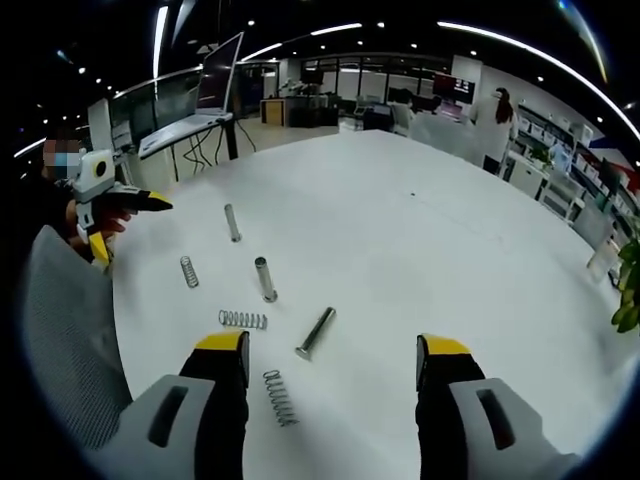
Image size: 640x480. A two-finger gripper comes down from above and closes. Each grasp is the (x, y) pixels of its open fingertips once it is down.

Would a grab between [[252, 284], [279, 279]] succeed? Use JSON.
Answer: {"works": true}

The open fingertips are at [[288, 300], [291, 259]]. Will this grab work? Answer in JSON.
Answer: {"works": false, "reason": "misses"}

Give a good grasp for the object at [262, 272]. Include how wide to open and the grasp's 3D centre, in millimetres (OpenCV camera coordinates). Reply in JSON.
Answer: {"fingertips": [[252, 283], [278, 278]], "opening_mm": 28, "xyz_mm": [-65, 38, 208]}

